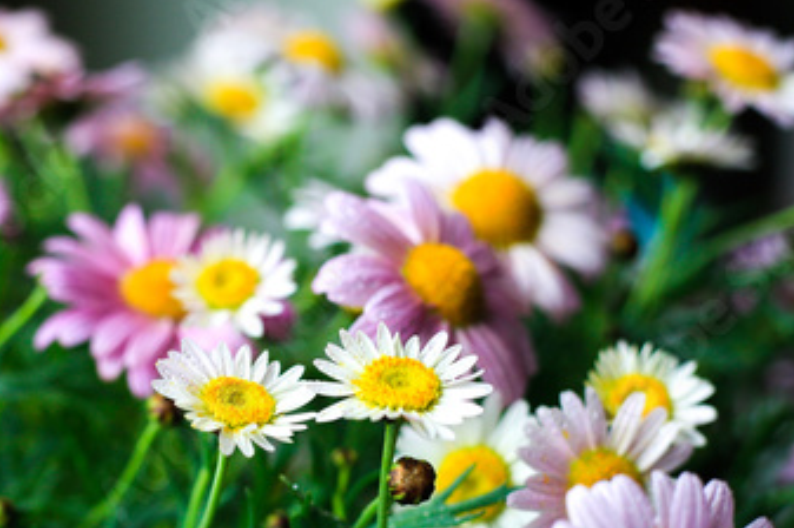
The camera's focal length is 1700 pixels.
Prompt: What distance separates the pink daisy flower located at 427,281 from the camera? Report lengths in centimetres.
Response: 24.0

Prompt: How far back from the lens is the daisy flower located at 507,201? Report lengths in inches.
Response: 10.9

